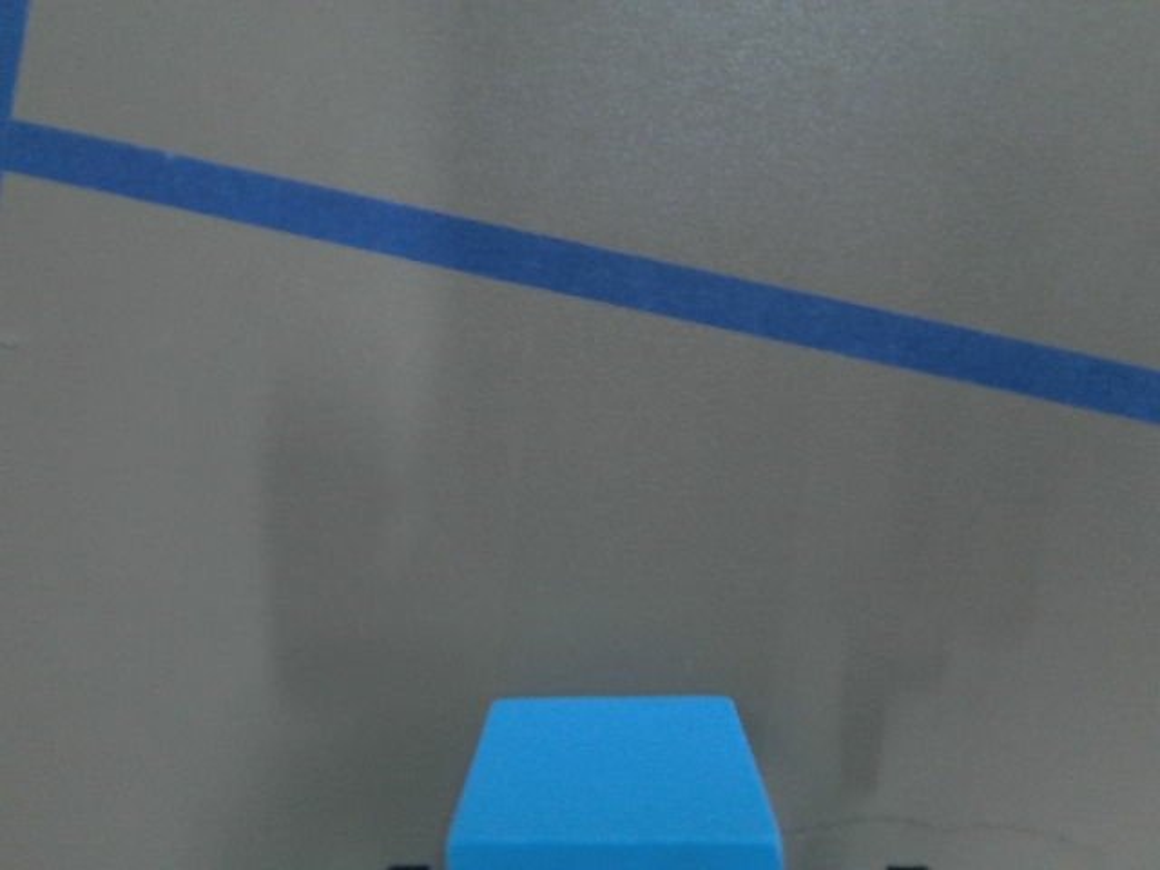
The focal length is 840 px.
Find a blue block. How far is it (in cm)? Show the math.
Pixel: (582, 783)
Endpoints: (466, 783), (762, 783)
Size in pixels = 762 - 466 = 296 px
Real size ≈ 4.7 cm
Depth = focal length * real size / size in pixels = 840 * 4.7 / 296 = 13.3 cm
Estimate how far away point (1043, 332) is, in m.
0.160
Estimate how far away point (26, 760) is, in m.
0.173
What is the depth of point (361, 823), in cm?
17.2
